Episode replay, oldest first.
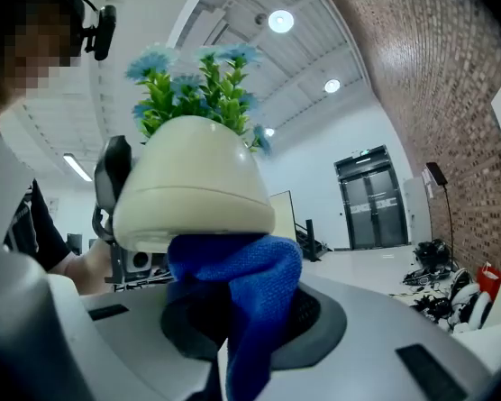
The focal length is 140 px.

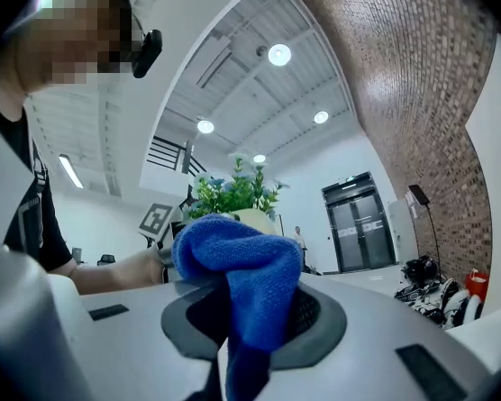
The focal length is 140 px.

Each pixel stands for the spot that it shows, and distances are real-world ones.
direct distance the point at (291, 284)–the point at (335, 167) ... 587 cm.
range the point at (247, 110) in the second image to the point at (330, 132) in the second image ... 361 cm.
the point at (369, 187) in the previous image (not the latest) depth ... 365 cm.
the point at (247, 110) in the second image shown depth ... 464 cm.
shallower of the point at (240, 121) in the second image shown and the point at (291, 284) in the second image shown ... The point at (291, 284) in the second image shown.
